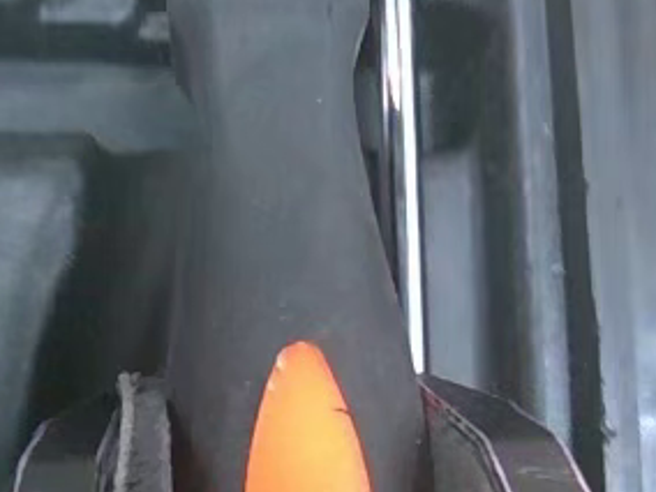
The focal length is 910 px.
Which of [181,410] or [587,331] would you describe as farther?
[587,331]

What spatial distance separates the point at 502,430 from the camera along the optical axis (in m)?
0.081

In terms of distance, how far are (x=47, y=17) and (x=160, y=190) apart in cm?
2.8

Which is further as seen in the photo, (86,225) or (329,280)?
(86,225)

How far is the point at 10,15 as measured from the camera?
0.380ft

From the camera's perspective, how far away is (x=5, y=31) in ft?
0.384

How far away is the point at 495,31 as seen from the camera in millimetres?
120

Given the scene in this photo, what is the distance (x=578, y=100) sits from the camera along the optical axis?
0.368 feet

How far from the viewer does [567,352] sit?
0.355 feet

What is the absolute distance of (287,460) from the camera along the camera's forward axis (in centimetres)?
7.6

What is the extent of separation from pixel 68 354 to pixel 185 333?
24 mm

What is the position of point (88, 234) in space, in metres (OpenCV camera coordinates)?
(-0.028, -0.001, 0.105)

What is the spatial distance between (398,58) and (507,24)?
15 mm

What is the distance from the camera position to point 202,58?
0.304ft

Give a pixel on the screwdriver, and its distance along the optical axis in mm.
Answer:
[271, 102], 89 mm

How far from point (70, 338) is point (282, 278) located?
0.033m

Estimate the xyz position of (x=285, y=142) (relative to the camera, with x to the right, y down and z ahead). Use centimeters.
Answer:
(-0.4, -1.0, 8.8)

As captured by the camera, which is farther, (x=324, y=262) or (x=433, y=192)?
(x=433, y=192)
